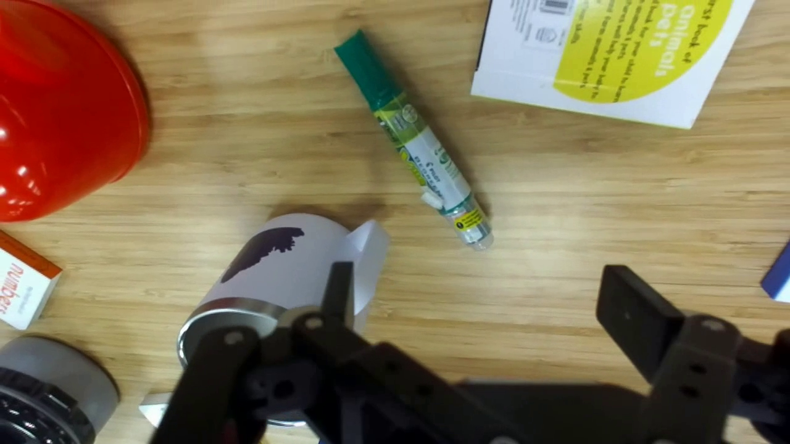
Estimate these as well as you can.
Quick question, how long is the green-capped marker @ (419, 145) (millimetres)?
approximately 136 mm
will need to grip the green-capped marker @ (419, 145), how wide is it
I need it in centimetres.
approximately 2.1 cm
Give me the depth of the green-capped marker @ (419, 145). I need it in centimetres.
approximately 23.4 cm
